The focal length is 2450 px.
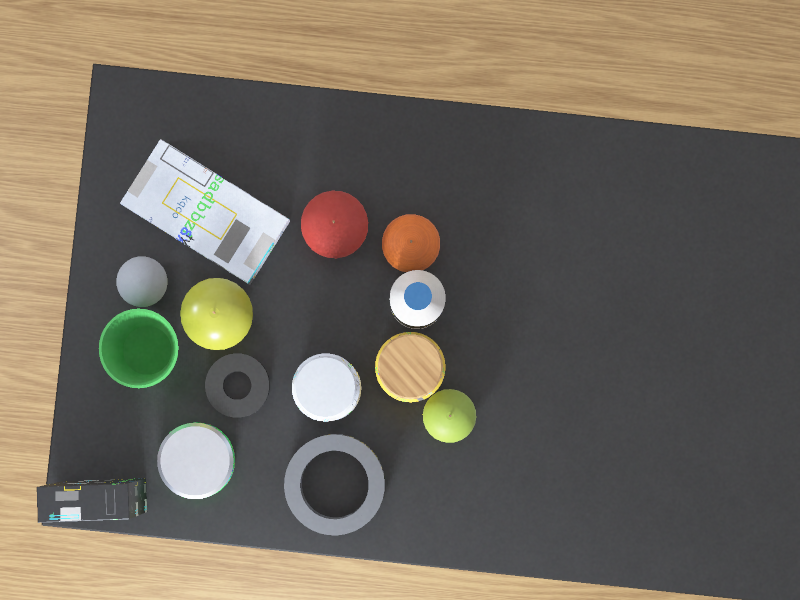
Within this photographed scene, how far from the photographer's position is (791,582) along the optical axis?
275.5 centimetres

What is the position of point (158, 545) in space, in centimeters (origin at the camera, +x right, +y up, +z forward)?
(-34.5, -35.1, 350.1)

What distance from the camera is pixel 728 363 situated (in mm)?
2766

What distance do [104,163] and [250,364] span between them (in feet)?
0.930

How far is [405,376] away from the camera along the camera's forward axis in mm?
2667

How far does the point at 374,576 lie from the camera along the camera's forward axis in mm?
3499

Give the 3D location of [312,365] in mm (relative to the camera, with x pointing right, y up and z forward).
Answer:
(-94, -70, 2632)

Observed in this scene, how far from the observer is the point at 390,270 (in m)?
2.770

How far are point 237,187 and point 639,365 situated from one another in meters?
0.495

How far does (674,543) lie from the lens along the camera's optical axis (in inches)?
108.54

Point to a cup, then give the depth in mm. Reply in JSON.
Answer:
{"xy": [138, 348], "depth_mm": 2762}

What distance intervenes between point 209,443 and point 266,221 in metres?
0.256

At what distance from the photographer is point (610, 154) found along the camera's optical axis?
277.6 cm

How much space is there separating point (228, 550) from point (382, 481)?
0.835 meters

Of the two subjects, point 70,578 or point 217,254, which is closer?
point 217,254

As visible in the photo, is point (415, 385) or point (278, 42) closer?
point (415, 385)

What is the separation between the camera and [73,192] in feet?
11.558

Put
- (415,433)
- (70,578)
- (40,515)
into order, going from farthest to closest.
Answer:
(70,578), (415,433), (40,515)
